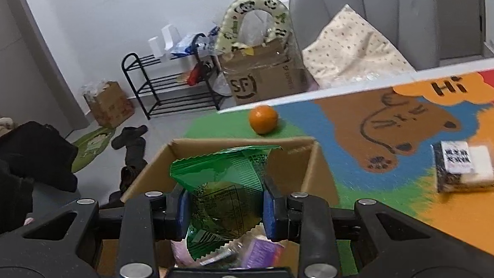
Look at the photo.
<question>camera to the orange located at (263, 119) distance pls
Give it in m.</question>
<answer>0.443 metres</answer>
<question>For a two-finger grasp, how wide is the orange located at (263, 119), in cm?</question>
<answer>4.3 centimetres</answer>
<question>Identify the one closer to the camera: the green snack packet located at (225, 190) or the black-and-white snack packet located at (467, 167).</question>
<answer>the green snack packet</answer>
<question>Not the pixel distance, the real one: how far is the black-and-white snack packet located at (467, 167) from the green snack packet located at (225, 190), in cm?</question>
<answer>25.2 centimetres</answer>
